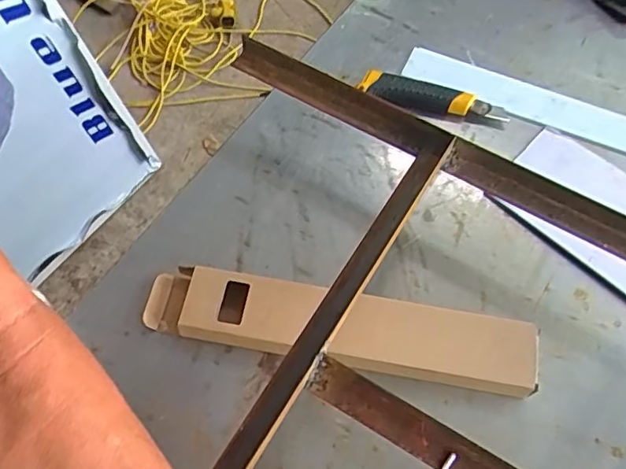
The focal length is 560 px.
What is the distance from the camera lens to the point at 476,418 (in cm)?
48.3

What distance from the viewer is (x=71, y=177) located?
53.17 inches

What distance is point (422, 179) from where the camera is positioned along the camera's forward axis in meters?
0.500

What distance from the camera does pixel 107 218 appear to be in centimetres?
141.8

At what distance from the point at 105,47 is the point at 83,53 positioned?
548 mm

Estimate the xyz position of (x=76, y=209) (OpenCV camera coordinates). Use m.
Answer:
(-0.574, -0.060, 1.367)

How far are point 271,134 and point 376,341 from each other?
0.886 feet

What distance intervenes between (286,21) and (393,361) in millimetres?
1628

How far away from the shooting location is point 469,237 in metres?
0.566

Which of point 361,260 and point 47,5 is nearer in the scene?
point 361,260

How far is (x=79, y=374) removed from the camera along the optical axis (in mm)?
285

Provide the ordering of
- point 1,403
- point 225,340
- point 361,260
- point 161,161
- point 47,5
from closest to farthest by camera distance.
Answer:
point 1,403
point 361,260
point 225,340
point 47,5
point 161,161

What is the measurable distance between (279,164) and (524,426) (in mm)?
352

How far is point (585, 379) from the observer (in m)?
0.505

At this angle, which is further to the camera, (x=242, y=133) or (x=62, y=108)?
(x=62, y=108)

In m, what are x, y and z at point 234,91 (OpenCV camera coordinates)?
(-0.224, -0.407, 1.601)

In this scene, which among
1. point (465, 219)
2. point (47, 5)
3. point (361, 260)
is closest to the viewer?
point (361, 260)

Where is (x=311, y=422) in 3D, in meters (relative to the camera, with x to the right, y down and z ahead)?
(-0.001, 0.159, 0.477)

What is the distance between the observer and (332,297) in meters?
0.450

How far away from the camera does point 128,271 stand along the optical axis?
1.829ft

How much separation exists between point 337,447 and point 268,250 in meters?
0.197

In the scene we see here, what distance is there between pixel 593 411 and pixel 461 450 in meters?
0.175

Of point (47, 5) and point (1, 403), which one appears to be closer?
point (1, 403)
